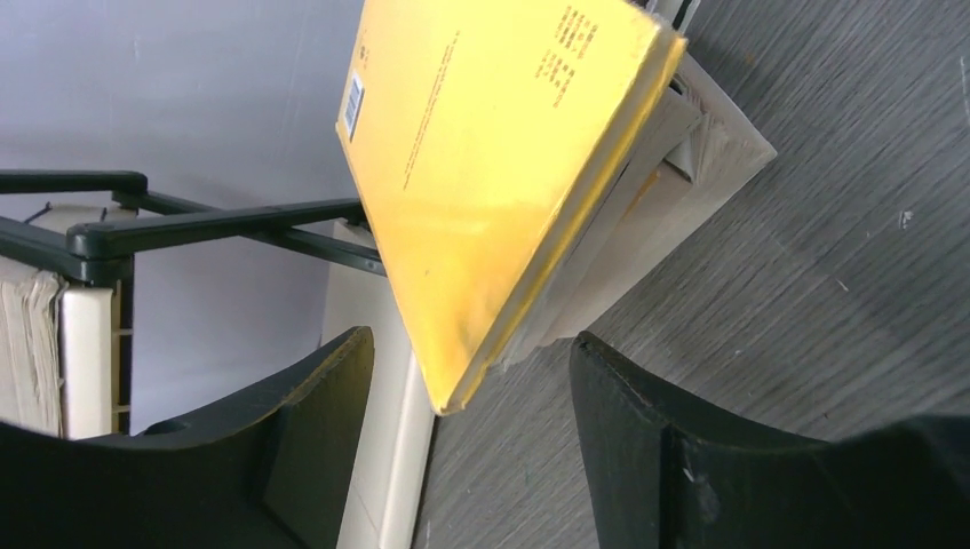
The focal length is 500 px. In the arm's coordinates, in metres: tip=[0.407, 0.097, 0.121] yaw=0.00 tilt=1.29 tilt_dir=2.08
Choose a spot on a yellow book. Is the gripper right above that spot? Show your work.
Yellow book: at (503, 92)
Where the gripper would land: (694, 340)
Error right in the image: about 0.015 m, ignoring height (the point only appears left of the landing spot because of the viewpoint)
Error up in the image: about 0.074 m
Image right, in the arm's axes = (cos(yaw), sin(yaw)) = (cos(0.00), sin(0.00)) = (1.000, 0.000)
Image up, in the arm's axes = (-sin(yaw), cos(yaw)) = (0.000, 1.000)
Move = error right * image right + error up * image up = 0.015 * (1.000, 0.000) + 0.074 * (0.000, 1.000) = (0.015, 0.074) m
Goal = tip + move = (0.407, 0.097) + (0.015, 0.074) = (0.422, 0.171) m
Distance to move = sqrt(0.015^2 + 0.074^2) = 0.076 m
Lined up (within 0.02 m)? 0.076 >= 0.02, so no
